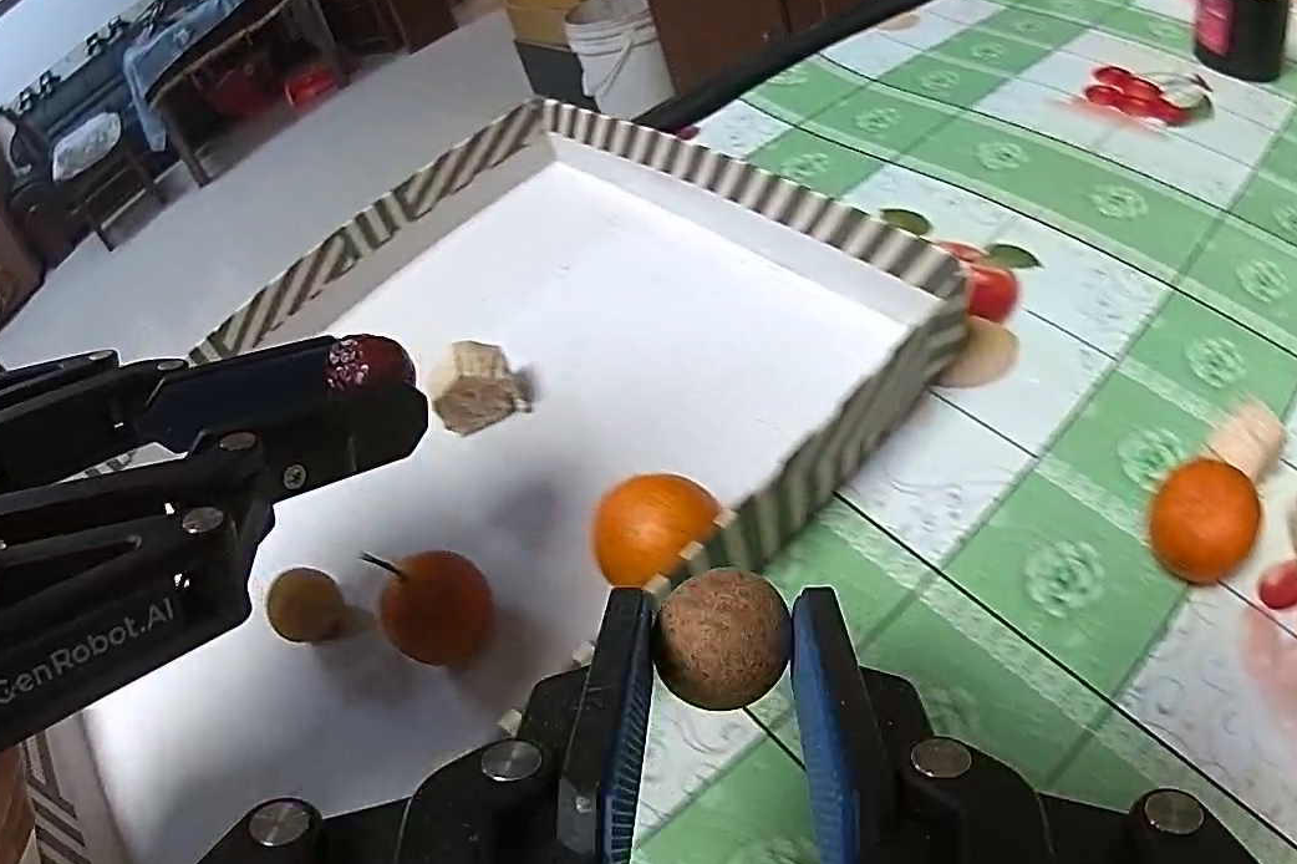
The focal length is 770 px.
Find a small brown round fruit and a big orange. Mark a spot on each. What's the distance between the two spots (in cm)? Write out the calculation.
Small brown round fruit: pixel (725, 626), depth ≈ 11.1 cm
Big orange: pixel (649, 521), depth ≈ 18.1 cm
Difference across the image ≈ 1.8 cm
Depth difference = 18.1 - 11.1 = 7.0 cm
Distance = √(difference across the image² + depth difference²) = √(1.8² + 7.0²) = 7.2 cm
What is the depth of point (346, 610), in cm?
21.6
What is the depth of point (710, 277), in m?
0.277
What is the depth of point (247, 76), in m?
3.057
